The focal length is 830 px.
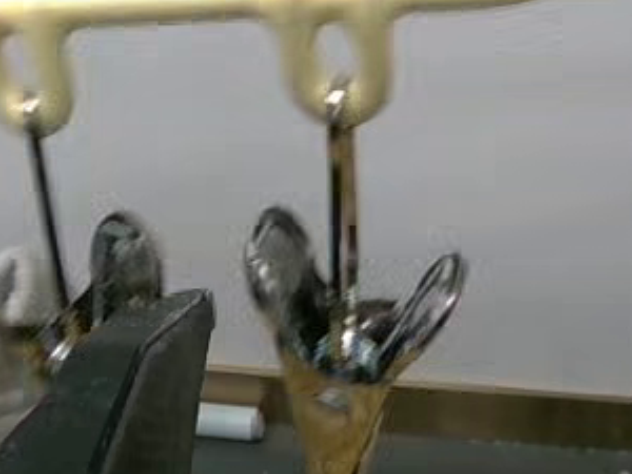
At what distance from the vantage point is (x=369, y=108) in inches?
6.22

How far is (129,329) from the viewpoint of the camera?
0.295 feet

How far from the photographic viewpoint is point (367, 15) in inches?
5.52

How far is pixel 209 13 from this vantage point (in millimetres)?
150

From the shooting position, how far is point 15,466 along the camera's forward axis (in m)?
0.070

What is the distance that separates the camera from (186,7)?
0.490 ft

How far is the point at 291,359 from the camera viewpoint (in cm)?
13.4

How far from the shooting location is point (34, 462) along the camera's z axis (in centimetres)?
7.0

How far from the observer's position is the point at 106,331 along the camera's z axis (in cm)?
8.9
